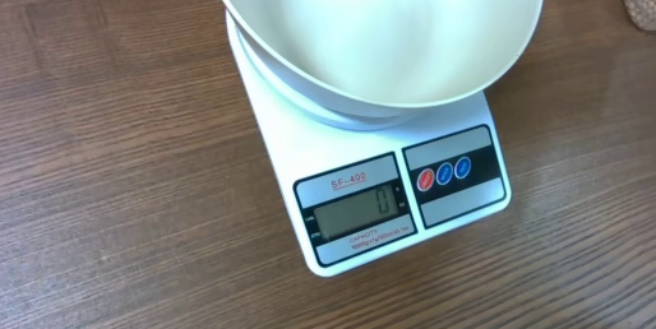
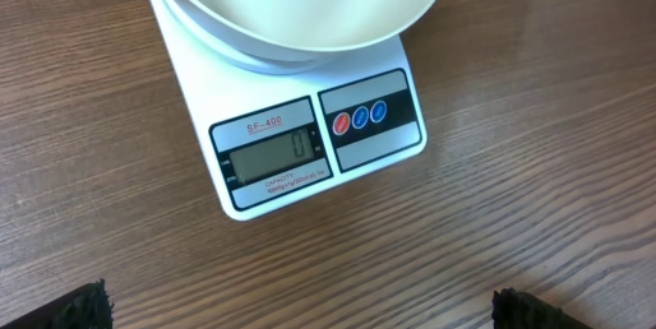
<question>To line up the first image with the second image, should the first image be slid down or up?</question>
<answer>up</answer>
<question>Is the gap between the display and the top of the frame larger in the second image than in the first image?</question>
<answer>no</answer>
